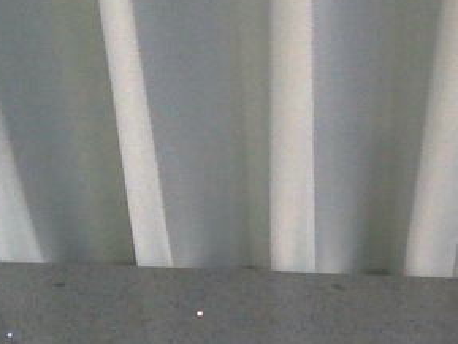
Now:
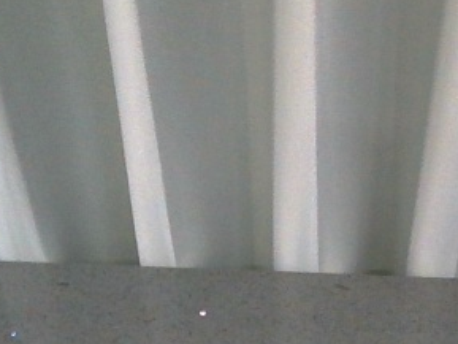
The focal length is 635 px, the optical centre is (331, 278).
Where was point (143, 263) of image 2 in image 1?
[140, 264]
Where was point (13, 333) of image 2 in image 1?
[9, 334]
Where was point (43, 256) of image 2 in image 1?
[40, 256]
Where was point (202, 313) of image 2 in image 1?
[199, 313]
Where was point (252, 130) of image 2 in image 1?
[249, 130]
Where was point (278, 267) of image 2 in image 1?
[275, 266]
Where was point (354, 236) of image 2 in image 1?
[351, 236]
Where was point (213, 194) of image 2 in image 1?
[210, 194]
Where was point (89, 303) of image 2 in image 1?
[86, 304]
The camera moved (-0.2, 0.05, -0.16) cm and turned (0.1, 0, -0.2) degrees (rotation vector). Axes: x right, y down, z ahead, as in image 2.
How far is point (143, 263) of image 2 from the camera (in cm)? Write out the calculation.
Same point in image 1: (140, 264)
Lens distortion: small
With the camera's turn undone = (140, 264) rotated by (-0.1, 0, 0.2) degrees = (140, 264)
Disparity in x = 140 - 143 = -3 px, too small to triangulate
Depth by eye ≈ 68.8 cm
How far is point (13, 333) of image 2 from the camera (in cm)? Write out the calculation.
Same point in image 1: (9, 334)
Lens distortion: small
With the camera's turn undone = (9, 334) rotated by (-0.1, 0, 0.2) degrees = (9, 334)
Disparity in x = 9 - 13 = -4 px, too small to triangulate
Depth by eye ≈ 56.8 cm
